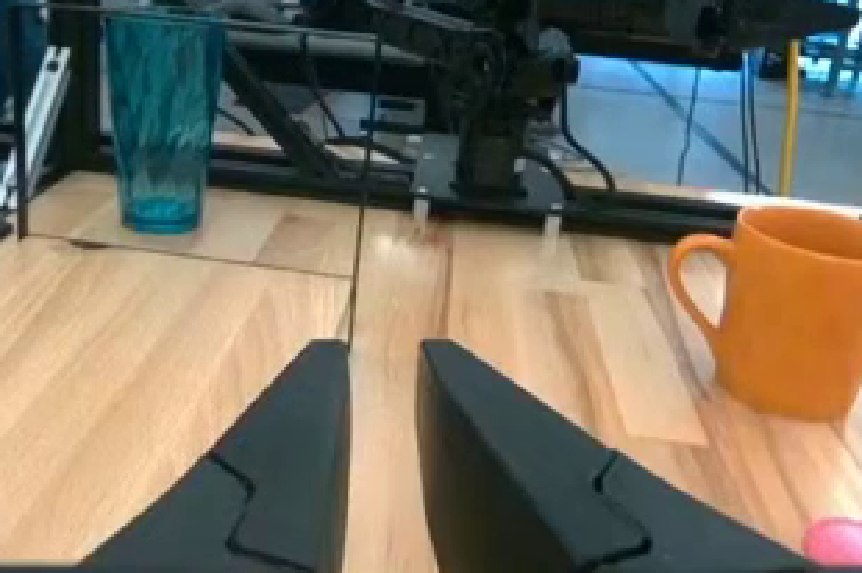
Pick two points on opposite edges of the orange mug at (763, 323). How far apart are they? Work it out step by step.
Real span ~ 11.6 cm
Edges: (729, 394), (819, 209)
Apparent span = sqrt((819 - 729)**2 + (394 - 209)**2) = 206 px
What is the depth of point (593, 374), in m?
0.51
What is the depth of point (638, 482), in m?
0.07
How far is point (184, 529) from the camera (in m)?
0.06
